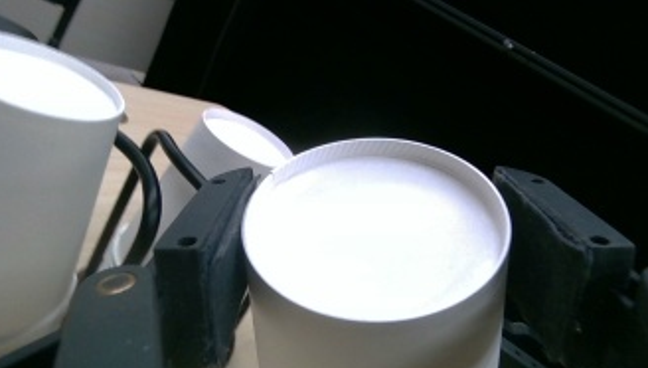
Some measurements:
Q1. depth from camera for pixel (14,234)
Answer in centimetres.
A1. I'd say 13.9 cm.

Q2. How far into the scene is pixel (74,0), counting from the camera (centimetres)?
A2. I'd say 84.4 cm.

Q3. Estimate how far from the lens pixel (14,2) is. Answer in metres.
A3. 1.302 m, roughly.

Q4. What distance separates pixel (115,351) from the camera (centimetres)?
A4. 5.5 cm from the camera.

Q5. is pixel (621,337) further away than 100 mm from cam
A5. Nope.

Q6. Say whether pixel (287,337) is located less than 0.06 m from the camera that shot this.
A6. Nope.

